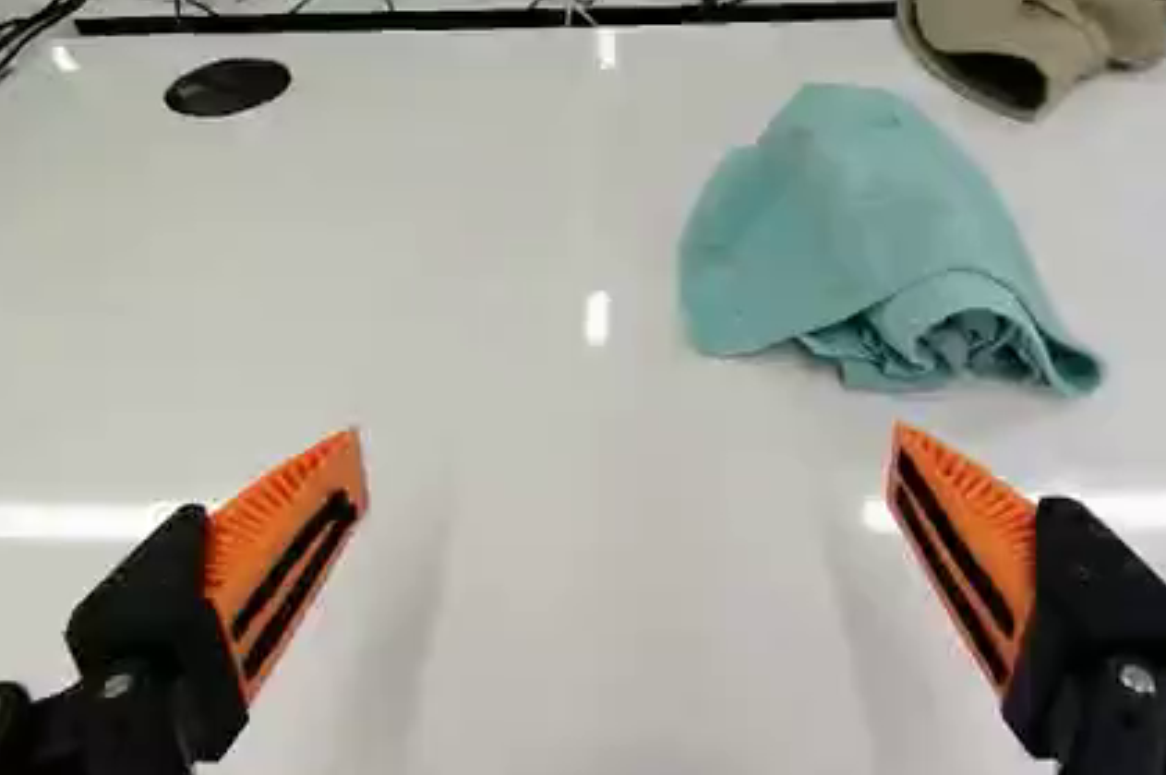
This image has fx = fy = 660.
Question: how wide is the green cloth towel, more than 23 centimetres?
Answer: No

